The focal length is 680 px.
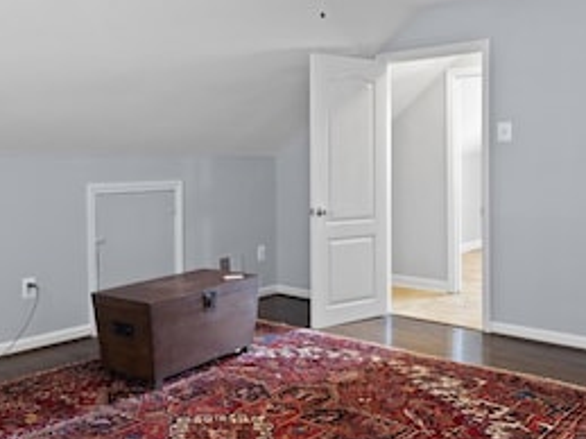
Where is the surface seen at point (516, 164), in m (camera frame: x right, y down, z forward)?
(1.50, -0.40, 4.90)

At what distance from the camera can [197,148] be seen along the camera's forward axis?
17.8 feet

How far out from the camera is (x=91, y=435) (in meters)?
3.05

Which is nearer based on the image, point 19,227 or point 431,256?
point 19,227

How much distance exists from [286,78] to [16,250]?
7.69 feet

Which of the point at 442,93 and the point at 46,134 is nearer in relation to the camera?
the point at 46,134

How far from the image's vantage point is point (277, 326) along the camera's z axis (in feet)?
16.8

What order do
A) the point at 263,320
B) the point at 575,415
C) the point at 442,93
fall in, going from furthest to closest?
the point at 442,93 → the point at 263,320 → the point at 575,415

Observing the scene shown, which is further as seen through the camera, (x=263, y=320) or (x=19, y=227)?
(x=263, y=320)

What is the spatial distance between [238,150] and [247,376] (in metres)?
2.42

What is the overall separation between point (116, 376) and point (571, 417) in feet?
7.63

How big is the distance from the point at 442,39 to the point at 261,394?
2948mm

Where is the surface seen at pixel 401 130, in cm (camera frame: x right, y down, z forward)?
(106, -93, 703)

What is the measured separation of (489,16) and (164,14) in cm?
239

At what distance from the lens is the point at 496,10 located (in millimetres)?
4848

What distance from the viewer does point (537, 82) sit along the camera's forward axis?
15.6 ft

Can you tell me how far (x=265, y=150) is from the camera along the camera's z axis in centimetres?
614

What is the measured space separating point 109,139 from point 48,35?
4.29 ft

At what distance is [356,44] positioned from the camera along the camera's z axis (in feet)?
16.9

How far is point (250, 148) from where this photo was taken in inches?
233

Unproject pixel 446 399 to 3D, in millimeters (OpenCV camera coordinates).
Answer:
(749, 894, 3690)

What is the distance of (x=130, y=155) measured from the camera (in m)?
5.02

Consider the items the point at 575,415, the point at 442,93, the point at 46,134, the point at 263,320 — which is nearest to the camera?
the point at 575,415
